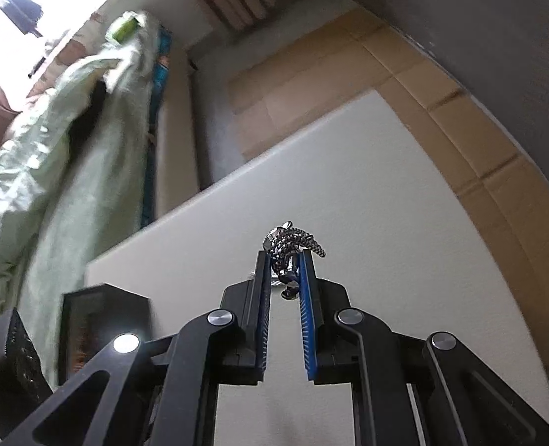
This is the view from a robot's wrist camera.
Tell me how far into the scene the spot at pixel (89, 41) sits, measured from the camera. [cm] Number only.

122.8

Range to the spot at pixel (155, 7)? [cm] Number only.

119.5

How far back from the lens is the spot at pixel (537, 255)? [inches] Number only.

17.6

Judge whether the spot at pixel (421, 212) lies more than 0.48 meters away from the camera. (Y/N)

N

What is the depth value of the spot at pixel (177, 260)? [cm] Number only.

30.3

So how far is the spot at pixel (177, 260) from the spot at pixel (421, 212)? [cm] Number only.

23.3

